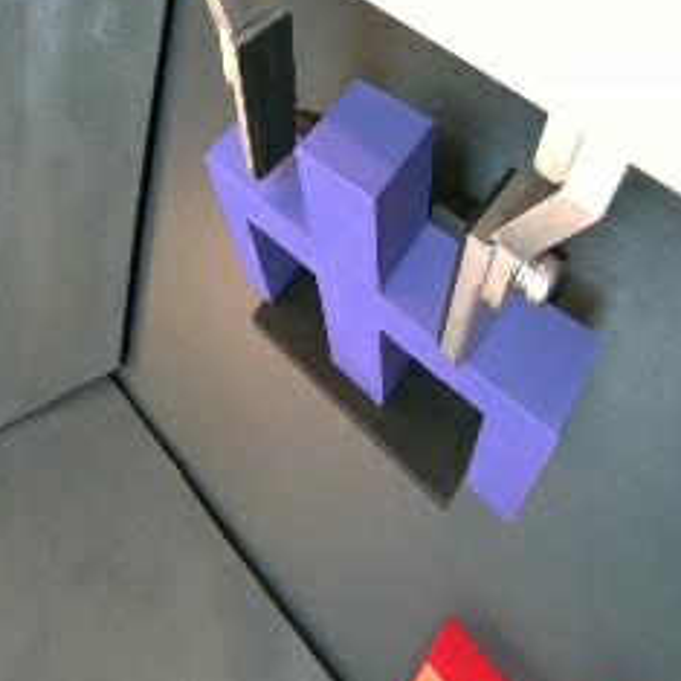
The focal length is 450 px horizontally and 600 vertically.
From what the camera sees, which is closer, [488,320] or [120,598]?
[488,320]

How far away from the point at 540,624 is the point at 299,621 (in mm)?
159

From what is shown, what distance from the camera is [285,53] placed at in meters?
0.15

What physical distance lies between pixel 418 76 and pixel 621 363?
0.13m

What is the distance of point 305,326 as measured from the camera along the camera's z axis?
231 millimetres

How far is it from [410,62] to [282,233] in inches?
3.58

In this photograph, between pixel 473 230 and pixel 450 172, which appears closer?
pixel 473 230

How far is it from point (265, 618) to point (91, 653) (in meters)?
0.13

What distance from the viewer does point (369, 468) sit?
10.07 inches

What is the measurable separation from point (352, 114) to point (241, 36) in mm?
38

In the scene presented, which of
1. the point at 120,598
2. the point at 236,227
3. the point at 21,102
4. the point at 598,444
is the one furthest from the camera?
the point at 120,598

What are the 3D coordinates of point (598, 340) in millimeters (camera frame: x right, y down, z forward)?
(78, 0, 138)

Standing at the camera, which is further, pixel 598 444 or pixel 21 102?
pixel 21 102

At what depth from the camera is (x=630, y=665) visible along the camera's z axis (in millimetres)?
194

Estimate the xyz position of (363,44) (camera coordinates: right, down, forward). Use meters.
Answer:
(0.011, -0.109, 0.219)

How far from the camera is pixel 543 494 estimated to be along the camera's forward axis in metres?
0.20

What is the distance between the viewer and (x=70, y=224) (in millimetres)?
325

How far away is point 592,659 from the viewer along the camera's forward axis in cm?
20.3

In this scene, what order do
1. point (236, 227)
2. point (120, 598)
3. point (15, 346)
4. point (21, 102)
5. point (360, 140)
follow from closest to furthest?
point (360, 140) < point (236, 227) < point (21, 102) < point (120, 598) < point (15, 346)

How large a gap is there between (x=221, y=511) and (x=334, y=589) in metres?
0.10

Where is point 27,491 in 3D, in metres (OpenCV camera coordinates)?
(-0.258, 0.093, 0.365)

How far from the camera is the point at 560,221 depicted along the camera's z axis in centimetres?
9.4

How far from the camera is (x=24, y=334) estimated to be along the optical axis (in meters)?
0.35
